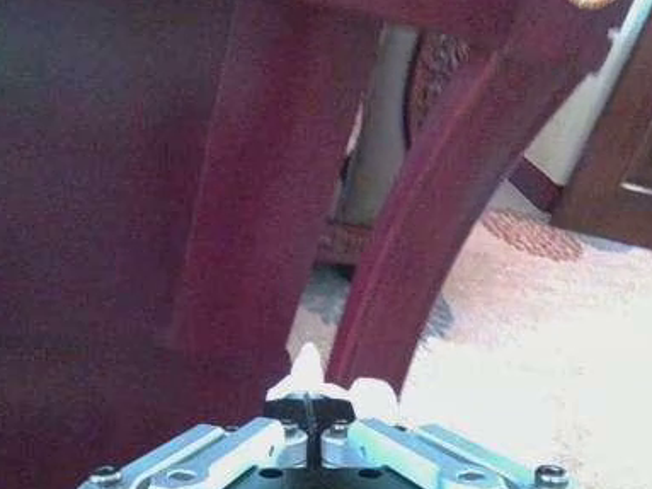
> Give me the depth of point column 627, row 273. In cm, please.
193 centimeters
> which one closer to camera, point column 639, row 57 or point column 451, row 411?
Point column 451, row 411
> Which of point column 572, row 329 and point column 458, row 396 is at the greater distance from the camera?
Point column 572, row 329
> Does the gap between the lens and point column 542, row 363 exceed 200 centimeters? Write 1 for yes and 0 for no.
0
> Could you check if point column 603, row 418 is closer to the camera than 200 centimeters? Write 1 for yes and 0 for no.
1
